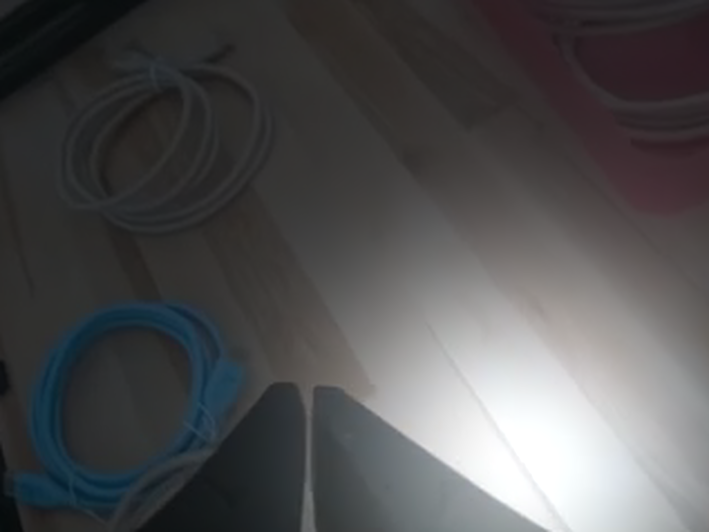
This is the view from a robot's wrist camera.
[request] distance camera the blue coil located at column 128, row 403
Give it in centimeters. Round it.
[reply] From the viewpoint of this photo, the blue coil located at column 128, row 403 is 44 centimeters away.
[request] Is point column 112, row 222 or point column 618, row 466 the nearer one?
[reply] Of point column 112, row 222 and point column 618, row 466, the lower depth value goes to point column 618, row 466.
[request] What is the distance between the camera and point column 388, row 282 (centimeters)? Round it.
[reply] The distance between the camera and point column 388, row 282 comes out to 44 centimeters.
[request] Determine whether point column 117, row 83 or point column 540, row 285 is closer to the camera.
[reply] Checking point column 117, row 83 against point column 540, row 285, the one with less depth is point column 540, row 285.
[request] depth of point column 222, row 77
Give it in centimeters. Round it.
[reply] Along the camera's viewing axis, point column 222, row 77 is 54 centimeters out.
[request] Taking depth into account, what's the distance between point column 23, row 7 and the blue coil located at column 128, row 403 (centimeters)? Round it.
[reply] The segment joining point column 23, row 7 and the blue coil located at column 128, row 403 has a length of 40 centimeters.
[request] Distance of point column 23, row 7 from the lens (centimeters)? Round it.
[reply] The distance from the camera to point column 23, row 7 is 62 centimeters.
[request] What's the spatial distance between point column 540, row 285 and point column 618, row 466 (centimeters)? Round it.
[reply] Measured point to point, point column 540, row 285 and point column 618, row 466 are 10 centimeters apart.
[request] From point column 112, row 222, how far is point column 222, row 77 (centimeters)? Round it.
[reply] Measured point to point, point column 112, row 222 and point column 222, row 77 are 14 centimeters apart.
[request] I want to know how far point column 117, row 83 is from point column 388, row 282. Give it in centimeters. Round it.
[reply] The vector from point column 117, row 83 to point column 388, row 282 has a length of 28 centimeters.
